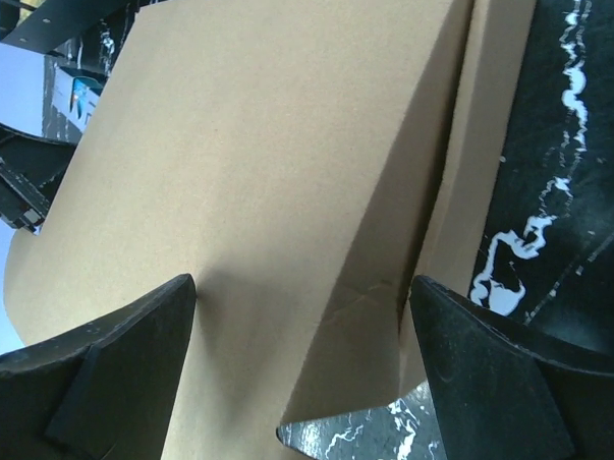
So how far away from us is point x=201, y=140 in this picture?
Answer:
About 18.6 cm from the camera.
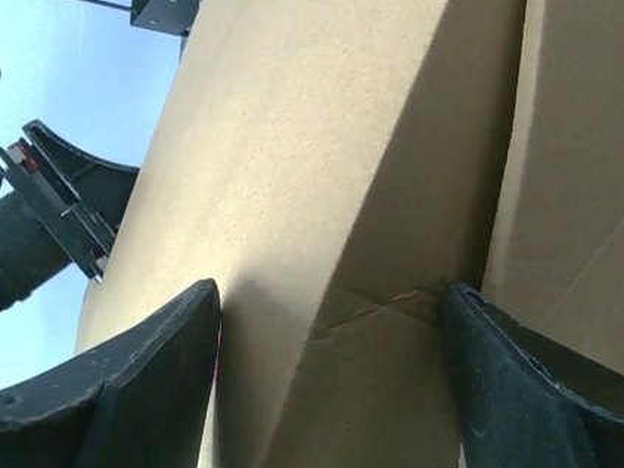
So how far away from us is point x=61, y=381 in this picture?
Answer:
About 8.6 cm from the camera.
